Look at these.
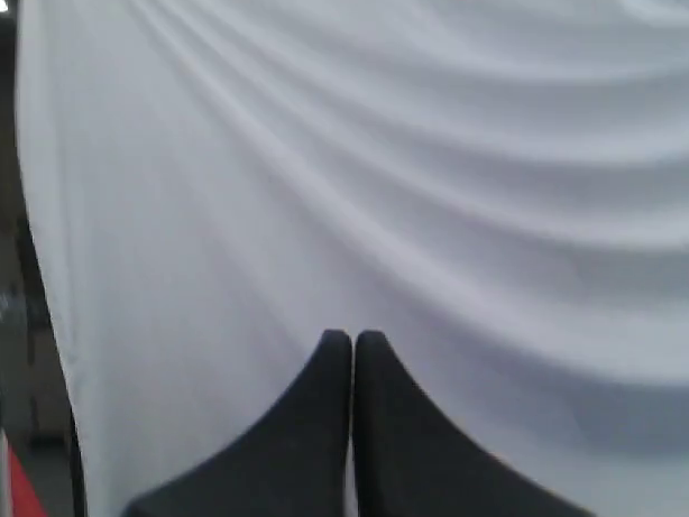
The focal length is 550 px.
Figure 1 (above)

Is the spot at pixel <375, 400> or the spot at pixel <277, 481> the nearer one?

The spot at pixel <277, 481>.

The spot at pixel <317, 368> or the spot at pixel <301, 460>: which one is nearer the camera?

The spot at pixel <301, 460>.

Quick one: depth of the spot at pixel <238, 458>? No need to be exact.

69 millimeters.

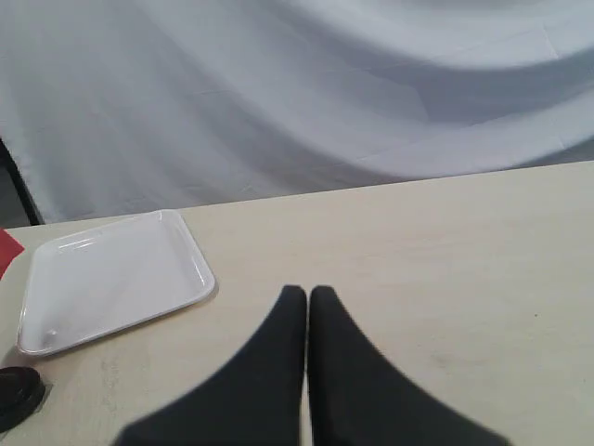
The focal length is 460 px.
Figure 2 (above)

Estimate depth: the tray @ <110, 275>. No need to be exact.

560 millimeters.

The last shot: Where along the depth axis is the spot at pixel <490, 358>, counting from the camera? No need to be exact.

378 millimeters.

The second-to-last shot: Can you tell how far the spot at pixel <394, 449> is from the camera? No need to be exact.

73 millimeters.

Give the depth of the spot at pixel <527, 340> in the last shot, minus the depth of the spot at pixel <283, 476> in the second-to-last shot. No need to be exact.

327 millimeters.

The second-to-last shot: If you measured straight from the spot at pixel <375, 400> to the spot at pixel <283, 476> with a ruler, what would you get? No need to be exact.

27 millimeters.

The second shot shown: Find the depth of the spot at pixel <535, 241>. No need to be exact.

524 millimeters.

